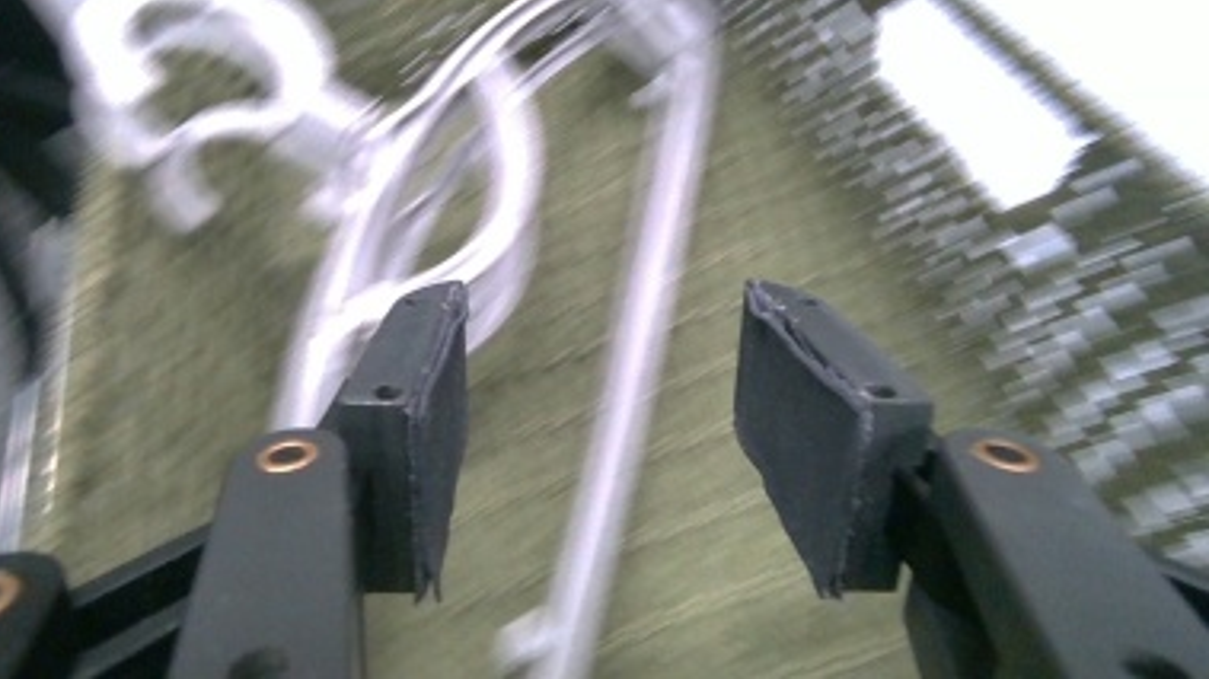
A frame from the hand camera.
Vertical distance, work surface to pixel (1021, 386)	2.1 cm
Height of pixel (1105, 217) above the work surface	8.9 cm
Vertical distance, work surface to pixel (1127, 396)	5.3 cm
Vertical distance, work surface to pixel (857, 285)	0.0 cm
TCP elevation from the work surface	14.1 cm
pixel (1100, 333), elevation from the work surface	6.1 cm
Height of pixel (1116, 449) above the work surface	3.7 cm
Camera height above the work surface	24.1 cm
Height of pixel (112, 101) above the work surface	11.7 cm
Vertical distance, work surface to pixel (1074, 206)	8.4 cm
